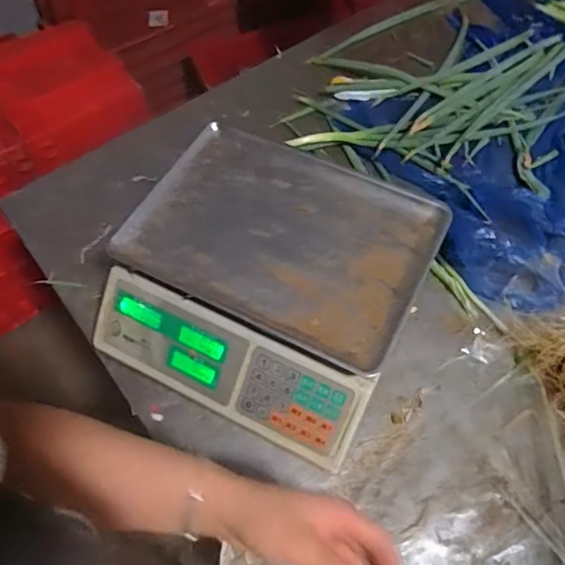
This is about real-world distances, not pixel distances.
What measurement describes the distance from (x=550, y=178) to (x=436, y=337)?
346 mm

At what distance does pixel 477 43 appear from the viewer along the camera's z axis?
959mm

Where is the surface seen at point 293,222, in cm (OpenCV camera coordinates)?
(1.3, -7.2, 62.1)

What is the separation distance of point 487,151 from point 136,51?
1468 millimetres

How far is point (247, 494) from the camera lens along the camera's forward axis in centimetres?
37.1

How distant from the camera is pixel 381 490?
572 mm

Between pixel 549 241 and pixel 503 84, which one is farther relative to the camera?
pixel 503 84

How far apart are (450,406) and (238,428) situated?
25.4 centimetres

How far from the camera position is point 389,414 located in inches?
24.27

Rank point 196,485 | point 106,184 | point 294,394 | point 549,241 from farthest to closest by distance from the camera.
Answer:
point 106,184
point 549,241
point 294,394
point 196,485

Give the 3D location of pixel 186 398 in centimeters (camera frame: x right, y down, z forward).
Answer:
(-11.6, 14.0, 62.5)

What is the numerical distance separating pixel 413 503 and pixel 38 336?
1.33 meters

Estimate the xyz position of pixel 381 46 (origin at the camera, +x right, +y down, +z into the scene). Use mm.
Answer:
(190, -455, 1003)

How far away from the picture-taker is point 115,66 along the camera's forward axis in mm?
1309

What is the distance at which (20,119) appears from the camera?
1.26 metres

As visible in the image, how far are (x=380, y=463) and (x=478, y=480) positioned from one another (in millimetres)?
108

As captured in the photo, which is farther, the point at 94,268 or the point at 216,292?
the point at 94,268

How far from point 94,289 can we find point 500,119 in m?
0.68

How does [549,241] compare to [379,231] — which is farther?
[549,241]

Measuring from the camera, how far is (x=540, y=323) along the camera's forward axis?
0.66 meters

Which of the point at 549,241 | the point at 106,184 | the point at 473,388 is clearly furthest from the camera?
the point at 106,184

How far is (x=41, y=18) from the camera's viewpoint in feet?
6.34

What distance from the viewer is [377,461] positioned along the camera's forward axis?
1.931ft
